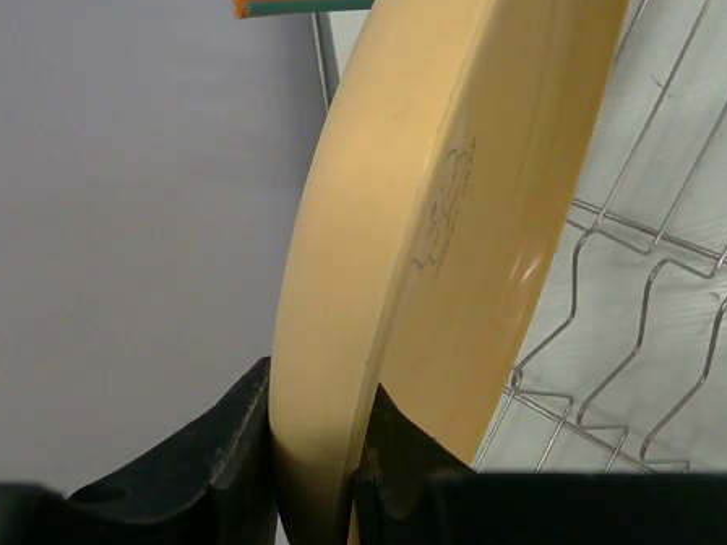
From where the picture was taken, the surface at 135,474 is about 0.080 m away.
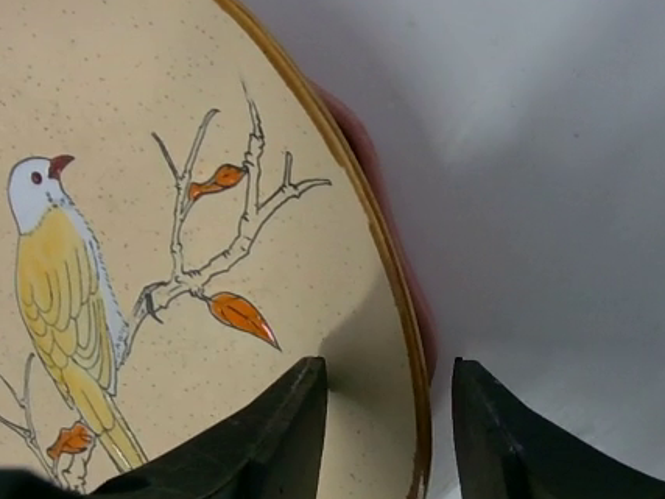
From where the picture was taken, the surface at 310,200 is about 0.141 m away.
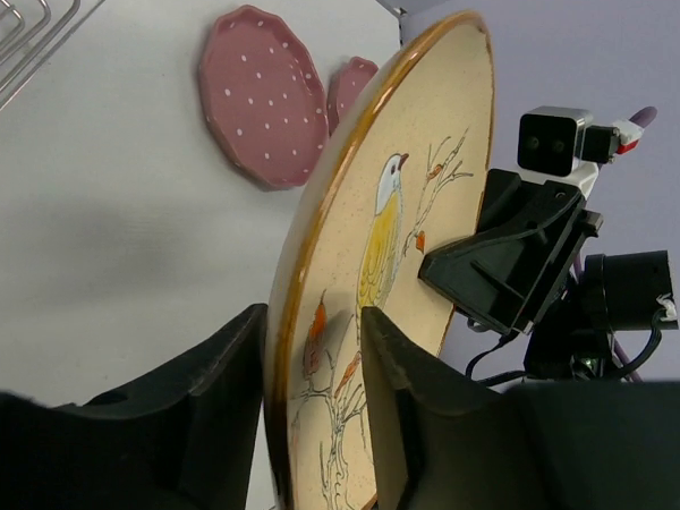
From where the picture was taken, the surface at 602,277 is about 0.315 m away.
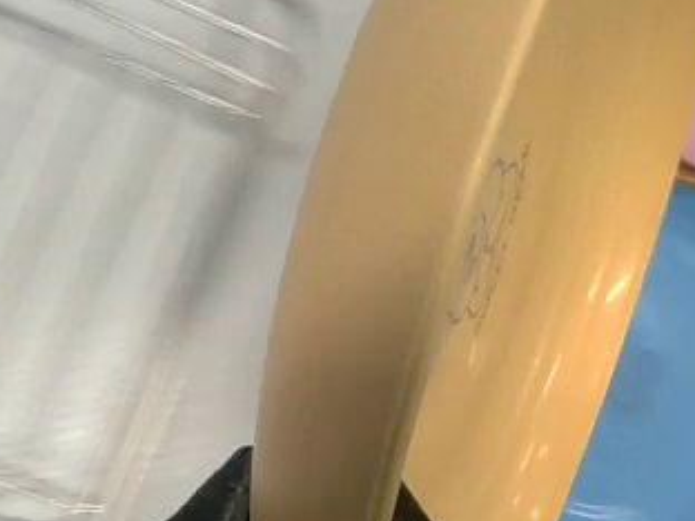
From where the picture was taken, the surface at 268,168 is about 0.442 m away.
